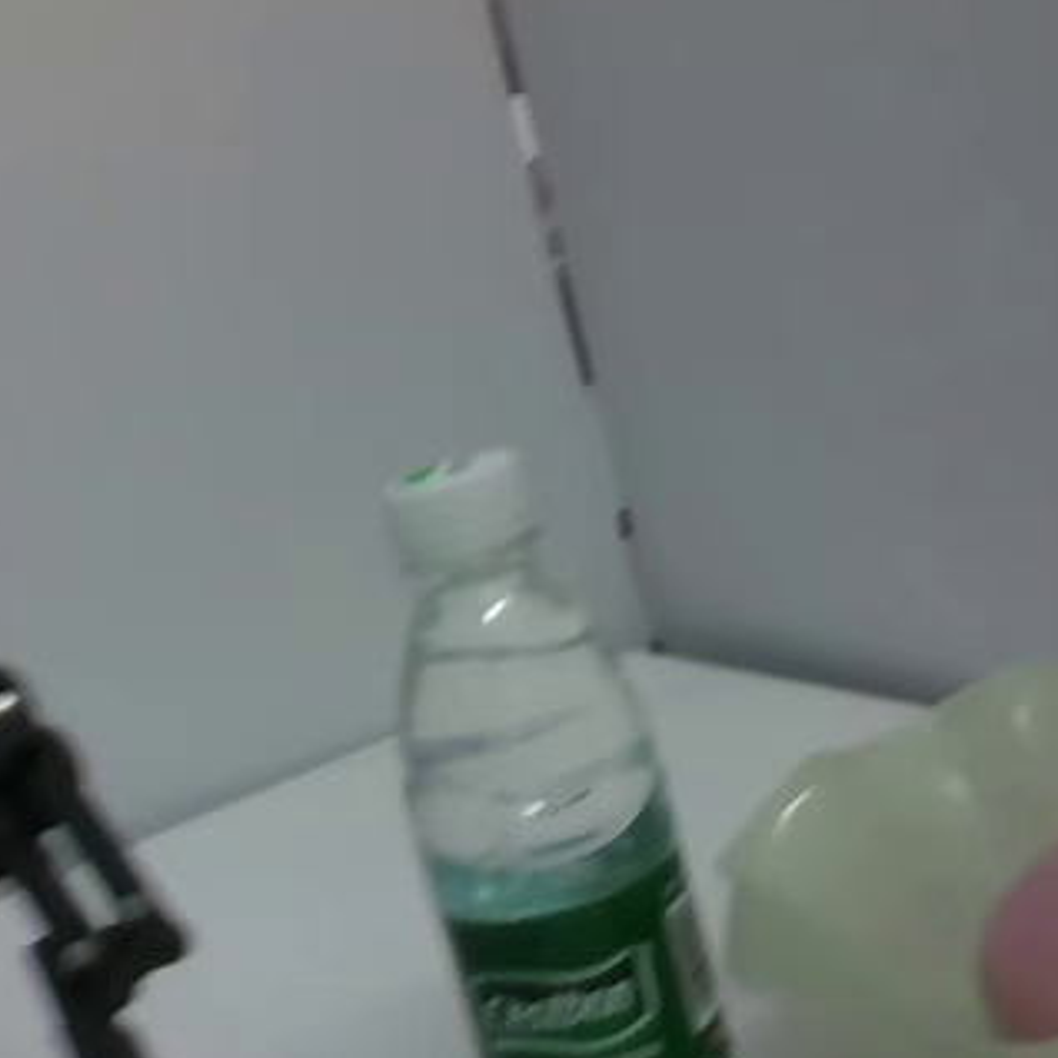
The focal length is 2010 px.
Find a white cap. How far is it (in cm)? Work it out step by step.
Location: (460, 510)
Edge pixels: (395, 525), (527, 492)
Size in pixels = √((527 - 395)² + (525 - 492)²) = 136 px
True size ≈ 3.0 cm
Depth = focal length · true size / size in pixels = 2010 · 3.0 / 136 = 44.3 cm
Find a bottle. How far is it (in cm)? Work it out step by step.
Location: (537, 786)
Edge pixels: (430, 877), (670, 809)
Size in pixels = √((670 - 430)² + (877 - 809)²) = 249 px
True size ≈ 5.7 cm
Depth = focal length · true size / size in pixels = 2010 · 5.7 / 249 = 46.0 cm
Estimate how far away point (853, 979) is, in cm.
49.8
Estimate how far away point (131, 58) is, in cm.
83.0
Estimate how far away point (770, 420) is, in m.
0.81
